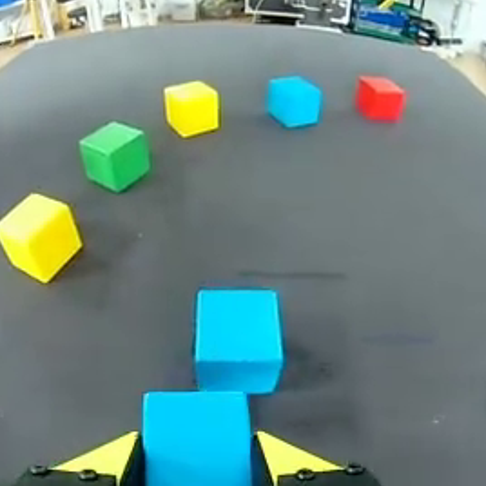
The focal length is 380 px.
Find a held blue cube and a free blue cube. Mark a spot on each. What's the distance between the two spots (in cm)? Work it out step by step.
Held blue cube: pixel (194, 436), depth ≈ 9.8 cm
Free blue cube: pixel (240, 338), depth ≈ 13.2 cm
Gap in the image plane ≈ 2.7 cm
Depth gap = 13.2 − 9.8 = 3.4 cm
Distance = √(gap in the image plane² + depth gap²) = √(2.7² + 3.4²) = 4.3 cm
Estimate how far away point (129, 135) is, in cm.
21.4
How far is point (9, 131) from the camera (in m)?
0.293
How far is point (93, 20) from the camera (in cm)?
216.2
